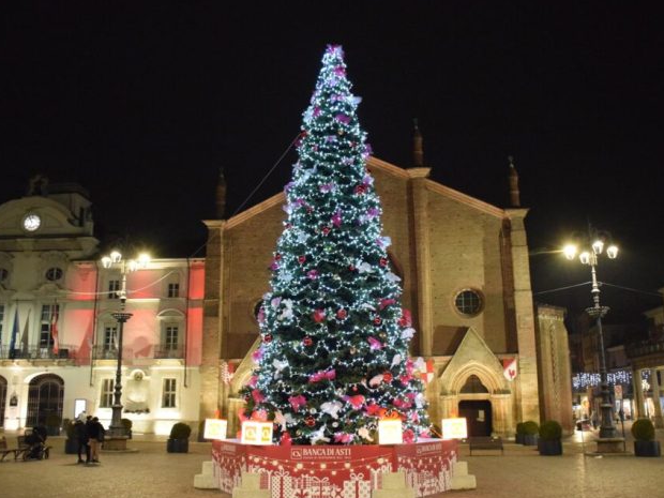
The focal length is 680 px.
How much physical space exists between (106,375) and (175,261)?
26.9 feet

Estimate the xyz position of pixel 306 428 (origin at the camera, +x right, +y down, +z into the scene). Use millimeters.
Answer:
(-594, 4260, 16199)

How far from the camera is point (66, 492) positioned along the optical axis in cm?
1535

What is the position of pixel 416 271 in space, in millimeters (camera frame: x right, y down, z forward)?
(4416, 1180, 35758)

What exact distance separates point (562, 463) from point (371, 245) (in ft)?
33.4

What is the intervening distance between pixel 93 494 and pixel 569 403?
96.8ft

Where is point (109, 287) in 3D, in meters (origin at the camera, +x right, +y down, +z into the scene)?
(-14.29, 2.48, 44.27)

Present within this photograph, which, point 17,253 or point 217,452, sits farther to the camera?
point 17,253

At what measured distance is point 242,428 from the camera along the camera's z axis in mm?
15103

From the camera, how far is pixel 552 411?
36394 mm

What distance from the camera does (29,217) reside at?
46.2 metres

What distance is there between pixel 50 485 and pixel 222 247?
22.1 meters

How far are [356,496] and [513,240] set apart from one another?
24.1m

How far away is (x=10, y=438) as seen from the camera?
35807mm

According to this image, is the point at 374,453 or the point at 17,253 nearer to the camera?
the point at 374,453

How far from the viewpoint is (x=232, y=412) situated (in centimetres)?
3605

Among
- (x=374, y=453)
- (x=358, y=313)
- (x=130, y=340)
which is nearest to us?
(x=374, y=453)

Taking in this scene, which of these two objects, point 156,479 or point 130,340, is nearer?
point 156,479

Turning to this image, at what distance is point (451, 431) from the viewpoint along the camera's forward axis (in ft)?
53.8

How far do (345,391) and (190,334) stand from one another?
2768cm

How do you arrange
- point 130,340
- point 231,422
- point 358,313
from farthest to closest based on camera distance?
point 130,340, point 231,422, point 358,313

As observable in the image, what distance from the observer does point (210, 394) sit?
35823 millimetres

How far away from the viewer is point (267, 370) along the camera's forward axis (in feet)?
57.5
